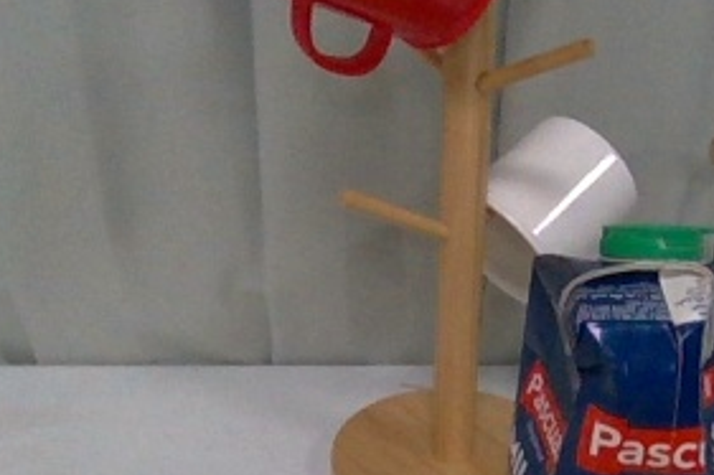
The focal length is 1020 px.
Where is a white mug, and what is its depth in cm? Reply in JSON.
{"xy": [562, 186], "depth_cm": 46.2}
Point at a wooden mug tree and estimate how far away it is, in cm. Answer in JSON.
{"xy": [420, 461], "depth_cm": 52.2}
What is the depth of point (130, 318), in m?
0.590
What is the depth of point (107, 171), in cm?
52.8
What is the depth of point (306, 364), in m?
0.624
